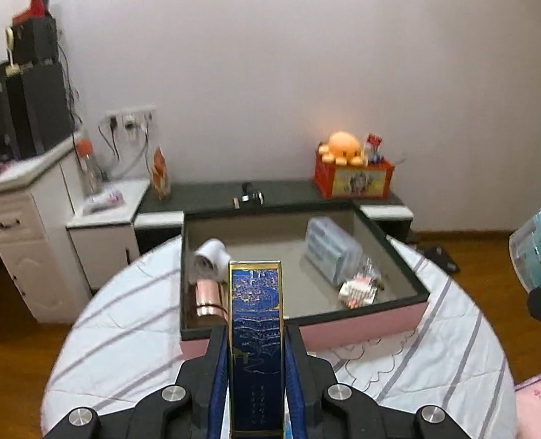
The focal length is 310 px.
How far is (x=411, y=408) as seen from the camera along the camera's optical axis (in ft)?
0.805

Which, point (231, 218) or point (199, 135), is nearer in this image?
point (231, 218)

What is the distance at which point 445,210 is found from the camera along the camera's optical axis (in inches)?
68.80

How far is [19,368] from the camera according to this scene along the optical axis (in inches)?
34.55

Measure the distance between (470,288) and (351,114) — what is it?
1.130 metres

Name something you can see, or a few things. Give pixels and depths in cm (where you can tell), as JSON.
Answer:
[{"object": "clear plastic case", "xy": [333, 247]}, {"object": "white tube", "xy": [209, 262], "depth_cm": 38.1}, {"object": "small packet", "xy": [357, 292], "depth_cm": 35.8}, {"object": "copper cylinder", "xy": [209, 298], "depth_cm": 32.2}]

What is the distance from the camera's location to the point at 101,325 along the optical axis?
324mm

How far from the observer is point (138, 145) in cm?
132.2

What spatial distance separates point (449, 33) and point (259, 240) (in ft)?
5.178

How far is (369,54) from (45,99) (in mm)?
1416

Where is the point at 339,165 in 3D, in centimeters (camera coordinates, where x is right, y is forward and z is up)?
(29.3, 128.0, 23.1)

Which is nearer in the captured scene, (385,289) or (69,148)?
(385,289)

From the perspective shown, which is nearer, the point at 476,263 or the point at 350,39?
the point at 350,39

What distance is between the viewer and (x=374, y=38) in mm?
1219

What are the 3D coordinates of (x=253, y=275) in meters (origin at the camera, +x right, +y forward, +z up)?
(-0.006, 0.116, -0.021)

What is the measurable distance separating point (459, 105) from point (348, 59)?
707 mm

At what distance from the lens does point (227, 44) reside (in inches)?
46.28

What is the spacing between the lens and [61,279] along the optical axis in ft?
3.316
